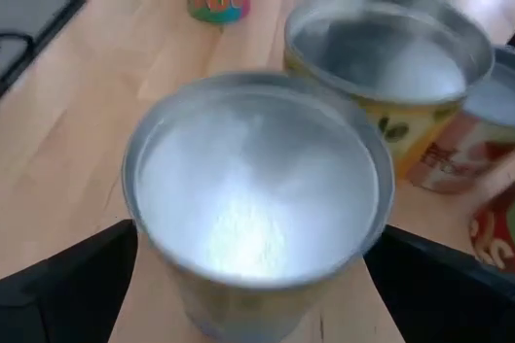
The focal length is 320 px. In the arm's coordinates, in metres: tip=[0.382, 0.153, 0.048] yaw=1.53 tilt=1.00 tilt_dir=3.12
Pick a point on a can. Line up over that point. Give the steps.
Can: pixel (259, 181)
Spot straight below the gripper: (254, 230)
Gap right in the picture ≈ 0.000 m
Gap up in the picture ≈ -0.001 m
Picture right, in the arm's axes = (cos(yaw), sin(yaw)) = (cos(1.53), sin(1.53)) = (0.041, 0.999)
Picture up, in the arm's axes = (-sin(yaw), cos(yaw)) = (-0.999, 0.041)
Move = gap right * picture right + gap up * picture up = 0.000 * (0.041, 0.999) + (-0.001) * (-0.999, 0.041) = (0.001, 0.000) m
Target = tip + move = (0.382, 0.153) + (0.001, 0.000) = (0.383, 0.153) m
Distance to move = sqrt(0.001^2 + 0.000^2) = 0.001 m
Lined up before the move (within 0.02 m)? 0.001 < 0.02, so yes
